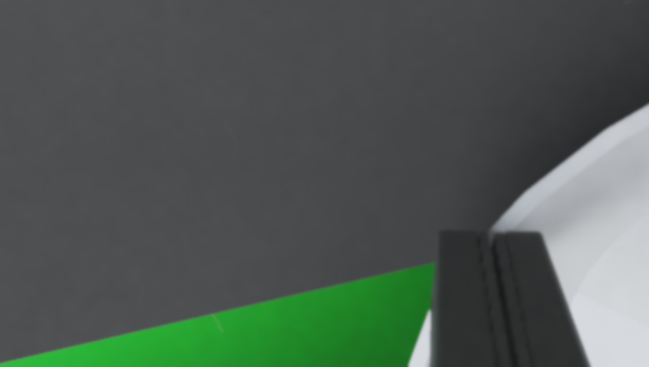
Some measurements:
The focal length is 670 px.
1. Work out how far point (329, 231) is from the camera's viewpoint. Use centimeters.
13.3cm.
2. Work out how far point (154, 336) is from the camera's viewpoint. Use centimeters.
15.8cm.
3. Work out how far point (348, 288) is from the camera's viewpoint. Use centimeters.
14.5cm.
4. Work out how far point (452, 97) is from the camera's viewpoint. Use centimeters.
11.4cm.
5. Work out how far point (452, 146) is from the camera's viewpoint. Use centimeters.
12.0cm.
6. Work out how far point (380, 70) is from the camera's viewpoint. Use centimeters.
11.1cm.
